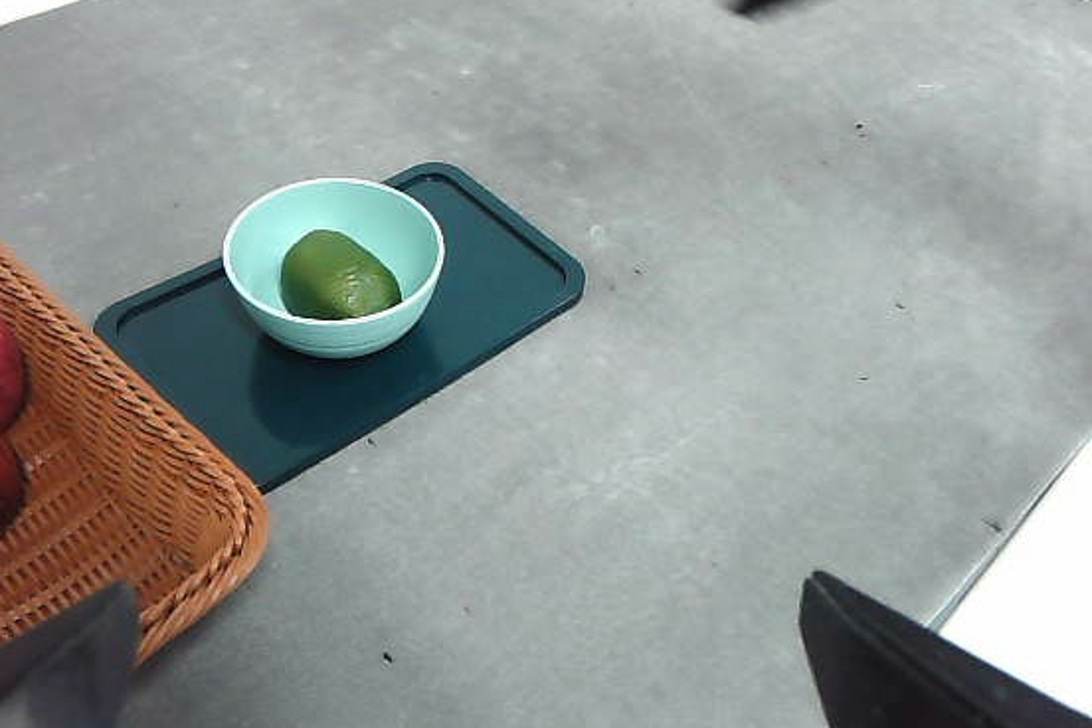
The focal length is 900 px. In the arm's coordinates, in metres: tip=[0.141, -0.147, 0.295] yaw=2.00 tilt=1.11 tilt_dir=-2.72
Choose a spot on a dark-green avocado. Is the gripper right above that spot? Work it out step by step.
Dark-green avocado: pixel (341, 277)
Spot straight below the gripper: below the picture
Error right in the picture ≈ -0.069 m
Error up in the picture ≈ 0.313 m
Picture right, in the arm's axes = (cos(yaw), sin(yaw)) = (cos(2.00), sin(2.00)) = (-0.416, 0.909)
Picture up, in the arm's axes = (-sin(yaw), cos(yaw)) = (-0.909, -0.416)
Move = error right × picture right + error up × picture up = -0.069 × (-0.416, 0.909) + 0.313 × (-0.909, -0.416) = (-0.256, -0.193) m
New position = tip + move = (0.141, -0.147) + (-0.256, -0.193) = (-0.115, -0.340) m
Distance to move = √((-0.256)² + (-0.193)²) = 0.321 m
Lined up (within 0.02 m)? 0.321 ≥ 0.02, so no
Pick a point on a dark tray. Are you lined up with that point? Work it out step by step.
Dark tray: pixel (501, 287)
Spot straight below the gripper: below the picture
Error right in the picture ≈ 0.021 m
Error up in the picture ≈ 0.361 m
Picture right, in the arm's axes = (cos(yaw), sin(yaw)) = (cos(2.00), sin(2.00)) = (-0.416, 0.909)
Picture up, in the arm's axes = (-sin(yaw), cos(yaw)) = (-0.909, -0.416)
Move = error right × picture right + error up × picture up = 0.021 × (-0.416, 0.909) + 0.361 × (-0.909, -0.416) = (-0.337, -0.131) m
New position = tip + move = (0.141, -0.147) + (-0.337, -0.131) = (-0.196, -0.278) m
Distance to move = √((-0.337)² + (-0.131)²) = 0.362 m
Lined up (within 0.02 m)? 0.362 ≥ 0.02, so no
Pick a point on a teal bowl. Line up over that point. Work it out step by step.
Teal bowl: pixel (396, 228)
Spot straight below the gripper: below the picture
Error right in the picture ≈ -0.041 m
Error up in the picture ≈ 0.359 m
Picture right, in the arm's axes = (cos(yaw), sin(yaw)) = (cos(2.00), sin(2.00)) = (-0.416, 0.909)
Picture up, in the arm's axes = (-sin(yaw), cos(yaw)) = (-0.909, -0.416)
Move = error right × picture right + error up × picture up = -0.041 × (-0.416, 0.909) + 0.359 × (-0.909, -0.416) = (-0.309, -0.187) m
New position = tip + move = (0.141, -0.147) + (-0.309, -0.187) = (-0.168, -0.334) m
Distance to move = √((-0.309)² + (-0.187)²) = 0.361 m
Already lined up (within 0.02 m)? 0.361 ≥ 0.02, so no
